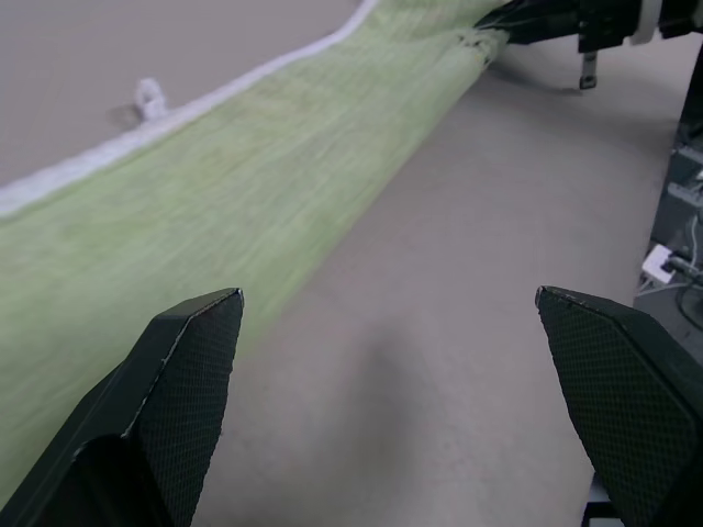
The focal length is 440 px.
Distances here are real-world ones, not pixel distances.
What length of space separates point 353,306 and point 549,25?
0.788 feet

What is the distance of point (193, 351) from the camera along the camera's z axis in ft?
0.24

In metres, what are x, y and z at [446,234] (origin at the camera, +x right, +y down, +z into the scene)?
(0.043, -0.014, 0.196)

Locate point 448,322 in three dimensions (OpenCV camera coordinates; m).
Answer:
(0.037, 0.022, 0.164)

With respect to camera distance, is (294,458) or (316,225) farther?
(316,225)

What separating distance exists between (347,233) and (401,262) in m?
0.03

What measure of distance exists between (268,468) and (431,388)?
5.8 cm

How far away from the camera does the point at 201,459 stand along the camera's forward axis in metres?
0.07

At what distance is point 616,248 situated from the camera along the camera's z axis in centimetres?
21.0

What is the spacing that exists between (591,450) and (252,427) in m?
0.09

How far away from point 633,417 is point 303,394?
0.09m

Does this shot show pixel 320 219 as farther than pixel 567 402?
Yes

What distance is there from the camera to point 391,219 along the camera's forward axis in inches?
7.69

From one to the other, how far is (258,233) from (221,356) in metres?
0.09

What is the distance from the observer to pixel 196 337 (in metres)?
0.07

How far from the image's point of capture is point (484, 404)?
144mm

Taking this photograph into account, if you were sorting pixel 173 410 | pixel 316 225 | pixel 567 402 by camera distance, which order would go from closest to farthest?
pixel 173 410
pixel 567 402
pixel 316 225

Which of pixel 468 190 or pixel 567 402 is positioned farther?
pixel 468 190

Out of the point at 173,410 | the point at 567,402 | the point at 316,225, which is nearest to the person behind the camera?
the point at 173,410

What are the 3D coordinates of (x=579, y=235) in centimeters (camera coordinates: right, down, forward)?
(11.2, -1.5, 21.2)

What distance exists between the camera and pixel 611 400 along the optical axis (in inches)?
2.86

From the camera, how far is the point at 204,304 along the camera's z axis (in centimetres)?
8.2

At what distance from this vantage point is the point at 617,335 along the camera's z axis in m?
0.07
